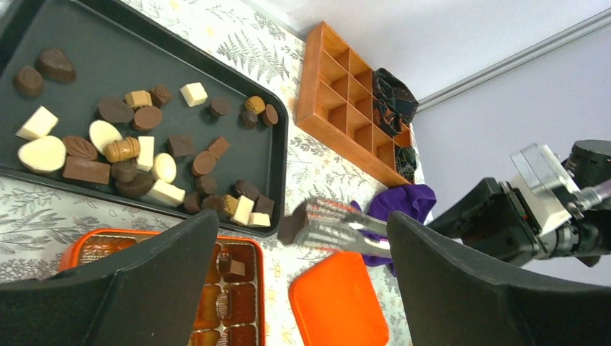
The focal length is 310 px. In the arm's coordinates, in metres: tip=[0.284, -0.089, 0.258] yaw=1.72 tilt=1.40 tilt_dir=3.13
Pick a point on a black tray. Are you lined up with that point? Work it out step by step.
Black tray: at (128, 55)
Where the gripper would land if it went straight down: (135, 275)
Error right in the image ≈ -0.068 m
Error up in the image ≈ 0.251 m
Image right, in the arm's axes = (cos(yaw), sin(yaw)) = (cos(1.72), sin(1.72)) = (-0.149, 0.989)
Image up, in the arm's axes = (-sin(yaw), cos(yaw)) = (-0.989, -0.149)
Move = error right * image right + error up * image up = -0.068 * (-0.149, 0.989) + 0.251 * (-0.989, -0.149) = (-0.238, -0.105) m
Target = tip + move = (0.284, -0.089) + (-0.238, -0.105) = (0.046, -0.194) m
Length of the move = sqrt((-0.238)^2 + (-0.105)^2) = 0.260 m
Lined up (within 0.02 m)? 0.260 >= 0.02, so no
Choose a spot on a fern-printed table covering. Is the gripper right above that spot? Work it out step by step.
Fern-printed table covering: at (47, 215)
Where the gripper would land if it went straight down: (135, 275)
Error right in the image ≈ -0.085 m
Error up in the image ≈ 0.042 m
Image right, in the arm's axes = (cos(yaw), sin(yaw)) = (cos(1.72), sin(1.72)) = (-0.149, 0.989)
Image up, in the arm's axes = (-sin(yaw), cos(yaw)) = (-0.989, -0.149)
Move = error right * image right + error up * image up = -0.085 * (-0.149, 0.989) + 0.042 * (-0.989, -0.149) = (-0.029, -0.090) m
Target = tip + move = (0.284, -0.089) + (-0.029, -0.090) = (0.255, -0.179) m
Length of the move = sqrt((-0.029)^2 + (-0.090)^2) = 0.095 m
Lined up (within 0.02 m)? 0.095 >= 0.02, so no
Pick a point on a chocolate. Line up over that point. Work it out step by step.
Chocolate: at (28, 83)
Where the gripper would land if it went straight down: (135, 275)
Error right in the image ≈ -0.135 m
Error up in the image ≈ 0.155 m
Image right, in the arm's axes = (cos(yaw), sin(yaw)) = (cos(1.72), sin(1.72)) = (-0.149, 0.989)
Image up, in the arm's axes = (-sin(yaw), cos(yaw)) = (-0.989, -0.149)
Move = error right * image right + error up * image up = -0.135 * (-0.149, 0.989) + 0.155 * (-0.989, -0.149) = (-0.133, -0.157) m
Target = tip + move = (0.284, -0.089) + (-0.133, -0.157) = (0.151, -0.246) m
Length of the move = sqrt((-0.133)^2 + (-0.157)^2) = 0.206 m
Lined up before moving (within 0.02 m)? 0.206 >= 0.02, so no
